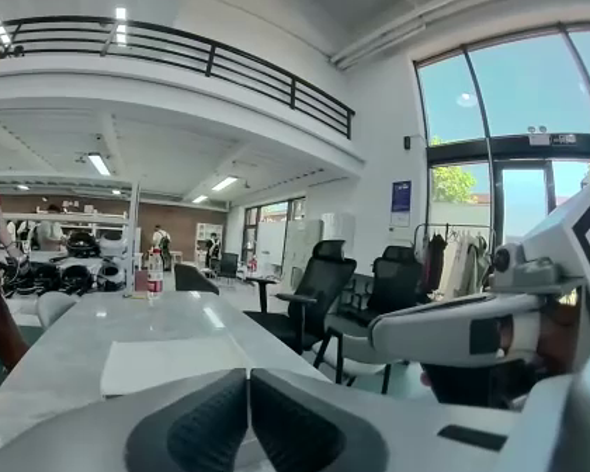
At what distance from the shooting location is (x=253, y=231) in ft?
18.28

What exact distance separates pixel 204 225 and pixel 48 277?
4.10 meters

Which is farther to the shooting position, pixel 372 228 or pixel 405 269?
pixel 372 228

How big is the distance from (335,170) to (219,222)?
129.23 inches

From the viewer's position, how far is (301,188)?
15.967 feet

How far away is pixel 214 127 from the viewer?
91.65 inches

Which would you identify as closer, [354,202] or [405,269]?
[405,269]

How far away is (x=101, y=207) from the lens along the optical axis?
384.6 centimetres

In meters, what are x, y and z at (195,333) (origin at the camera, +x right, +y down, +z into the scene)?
(-0.287, 0.290, 0.536)

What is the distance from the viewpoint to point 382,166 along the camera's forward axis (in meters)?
3.39

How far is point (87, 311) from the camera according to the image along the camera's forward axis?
0.48 metres

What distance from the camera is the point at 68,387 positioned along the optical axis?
0.578 ft

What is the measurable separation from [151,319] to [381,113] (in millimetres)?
4187

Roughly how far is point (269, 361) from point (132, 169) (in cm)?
503.0

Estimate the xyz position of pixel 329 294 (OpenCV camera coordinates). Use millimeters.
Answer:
(242, 390, 1420)

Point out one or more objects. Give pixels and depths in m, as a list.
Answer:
- lid [169, 365]: 0.262 m

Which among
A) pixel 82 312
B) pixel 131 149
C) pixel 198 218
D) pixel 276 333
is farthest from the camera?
pixel 198 218

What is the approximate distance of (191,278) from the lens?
1290 millimetres
